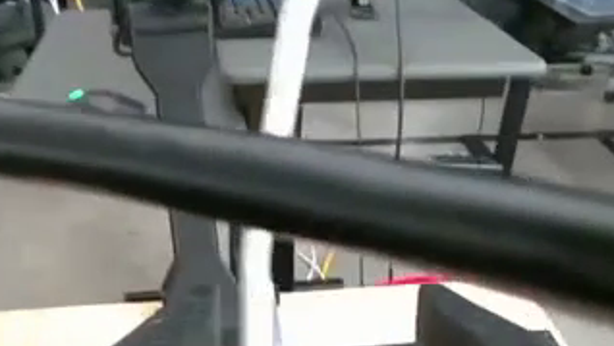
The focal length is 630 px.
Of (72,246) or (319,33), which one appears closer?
(319,33)

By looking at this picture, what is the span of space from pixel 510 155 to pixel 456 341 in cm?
257.9

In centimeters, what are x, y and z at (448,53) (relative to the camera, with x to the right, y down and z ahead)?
(20.2, -17.1, 92.0)

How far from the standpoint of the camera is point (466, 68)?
0.88 metres

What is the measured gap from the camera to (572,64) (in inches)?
141.91

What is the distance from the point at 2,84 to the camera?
124.29 inches

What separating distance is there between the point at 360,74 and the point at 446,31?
9.17 inches

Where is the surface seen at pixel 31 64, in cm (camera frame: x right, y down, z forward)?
(-46.7, -18.4, 103.3)

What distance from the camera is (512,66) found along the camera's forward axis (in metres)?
0.89

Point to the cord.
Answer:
[265, 238]

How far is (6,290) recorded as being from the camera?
1.84 metres

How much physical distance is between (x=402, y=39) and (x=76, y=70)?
52.3 cm

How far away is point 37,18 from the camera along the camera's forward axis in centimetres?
303.3

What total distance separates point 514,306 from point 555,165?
2157mm

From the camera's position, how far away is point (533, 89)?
3.50 metres

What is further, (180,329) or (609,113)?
(609,113)

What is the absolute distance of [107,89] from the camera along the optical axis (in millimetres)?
858

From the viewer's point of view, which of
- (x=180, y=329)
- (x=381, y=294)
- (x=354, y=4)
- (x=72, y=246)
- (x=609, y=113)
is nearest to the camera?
(x=180, y=329)
